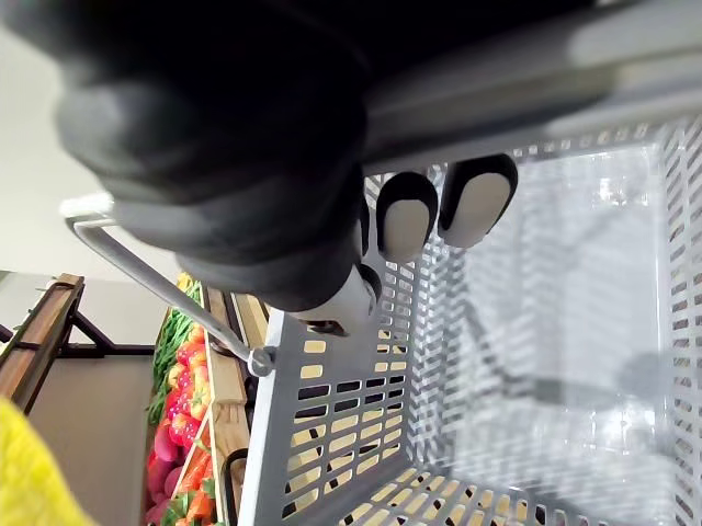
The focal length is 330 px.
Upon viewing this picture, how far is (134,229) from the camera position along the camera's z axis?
6.1 cm

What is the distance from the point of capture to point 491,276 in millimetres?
311

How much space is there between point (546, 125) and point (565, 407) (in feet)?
0.949

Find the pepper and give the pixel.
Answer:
[27,471]

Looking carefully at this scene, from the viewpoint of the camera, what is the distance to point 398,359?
301 millimetres

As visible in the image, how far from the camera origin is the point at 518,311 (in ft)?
0.982

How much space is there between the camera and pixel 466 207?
0.100 meters

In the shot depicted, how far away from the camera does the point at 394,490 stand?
0.251 m

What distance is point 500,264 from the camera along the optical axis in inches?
12.05

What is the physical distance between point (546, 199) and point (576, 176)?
0.027 meters

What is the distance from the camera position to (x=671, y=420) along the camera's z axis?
0.221m

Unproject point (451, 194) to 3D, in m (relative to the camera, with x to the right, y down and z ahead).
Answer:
(0.033, -0.024, 0.099)

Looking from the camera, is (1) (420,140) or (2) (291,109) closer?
(2) (291,109)

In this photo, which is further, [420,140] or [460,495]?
[460,495]

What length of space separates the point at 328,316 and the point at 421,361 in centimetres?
24.2

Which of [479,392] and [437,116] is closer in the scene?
[437,116]

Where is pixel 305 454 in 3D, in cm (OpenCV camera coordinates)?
(-2.9, 14.1, 26.1)

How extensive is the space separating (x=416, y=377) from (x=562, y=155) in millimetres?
232
